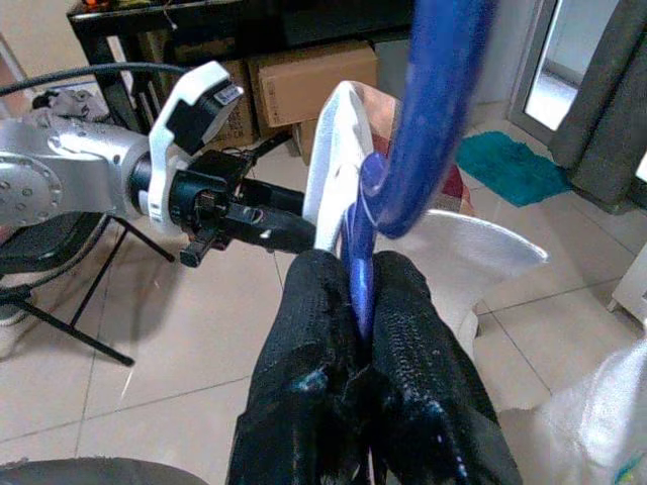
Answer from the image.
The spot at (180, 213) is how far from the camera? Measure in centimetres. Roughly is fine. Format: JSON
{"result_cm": 25}
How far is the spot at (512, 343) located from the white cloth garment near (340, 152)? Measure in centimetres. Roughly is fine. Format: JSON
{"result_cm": 99}
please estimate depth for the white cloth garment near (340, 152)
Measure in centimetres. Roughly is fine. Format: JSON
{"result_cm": 14}
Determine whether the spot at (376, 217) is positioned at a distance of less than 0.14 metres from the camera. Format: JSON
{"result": true}
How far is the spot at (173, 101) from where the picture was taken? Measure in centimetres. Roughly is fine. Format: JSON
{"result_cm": 22}
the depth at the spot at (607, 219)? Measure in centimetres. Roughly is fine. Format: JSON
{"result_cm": 124}
